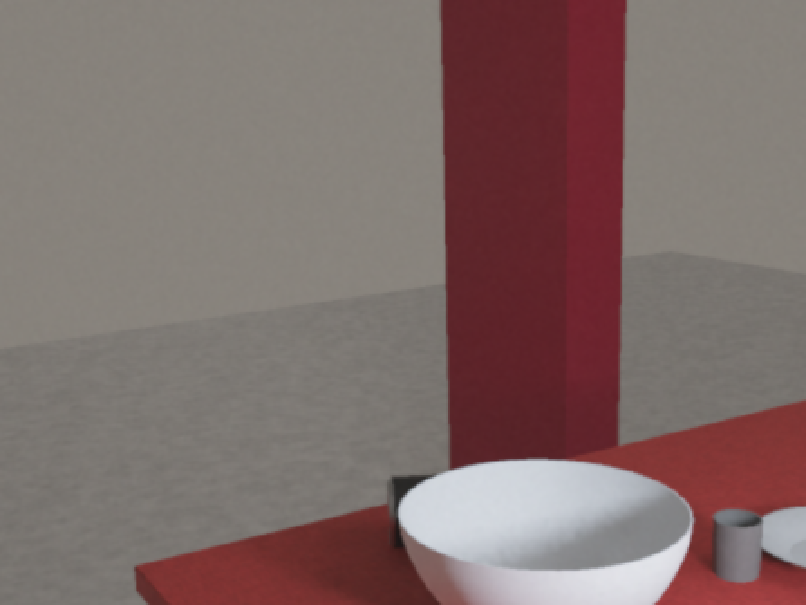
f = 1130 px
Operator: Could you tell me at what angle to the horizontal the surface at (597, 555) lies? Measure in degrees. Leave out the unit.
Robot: 54
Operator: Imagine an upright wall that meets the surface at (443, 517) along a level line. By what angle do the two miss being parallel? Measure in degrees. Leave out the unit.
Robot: 23
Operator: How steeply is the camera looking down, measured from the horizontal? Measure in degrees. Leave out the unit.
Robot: 12
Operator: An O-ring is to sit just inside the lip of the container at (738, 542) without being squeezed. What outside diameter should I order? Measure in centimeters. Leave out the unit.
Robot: 4.1
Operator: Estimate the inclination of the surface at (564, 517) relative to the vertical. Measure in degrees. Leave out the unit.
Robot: 28
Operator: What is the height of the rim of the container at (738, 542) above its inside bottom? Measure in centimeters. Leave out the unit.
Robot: 5.3
